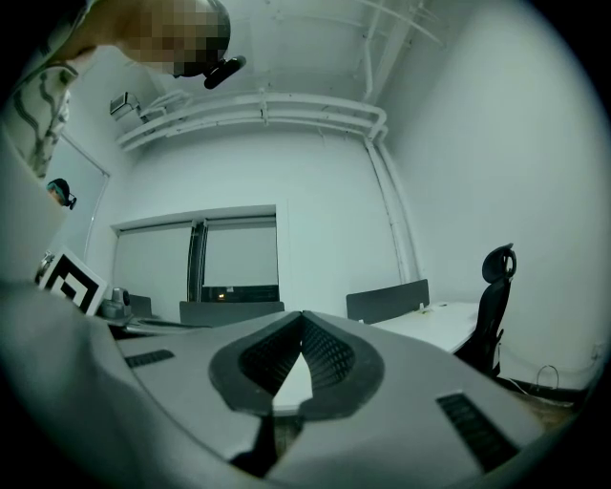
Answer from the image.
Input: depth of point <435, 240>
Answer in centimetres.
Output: 104.9
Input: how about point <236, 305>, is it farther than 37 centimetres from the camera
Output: yep
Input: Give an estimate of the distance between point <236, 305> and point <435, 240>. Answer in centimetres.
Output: 172.4
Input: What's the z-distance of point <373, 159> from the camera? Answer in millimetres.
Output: 1458
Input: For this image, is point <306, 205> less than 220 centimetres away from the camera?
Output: yep
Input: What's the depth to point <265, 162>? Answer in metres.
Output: 1.317
